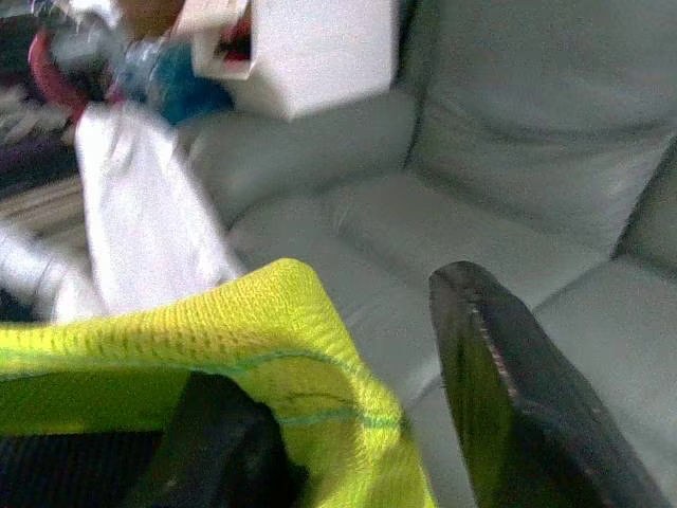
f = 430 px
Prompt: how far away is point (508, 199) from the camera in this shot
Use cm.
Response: 83.5 cm

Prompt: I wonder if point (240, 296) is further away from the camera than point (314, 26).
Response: no

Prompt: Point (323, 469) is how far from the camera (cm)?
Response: 7.0 cm

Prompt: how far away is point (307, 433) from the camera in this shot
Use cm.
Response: 7.0 cm

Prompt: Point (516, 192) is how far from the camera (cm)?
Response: 82.6 cm

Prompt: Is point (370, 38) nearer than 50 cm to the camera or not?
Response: no

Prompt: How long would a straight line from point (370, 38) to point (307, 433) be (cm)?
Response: 105.9 cm

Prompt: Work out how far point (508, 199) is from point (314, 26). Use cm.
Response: 53.3 cm

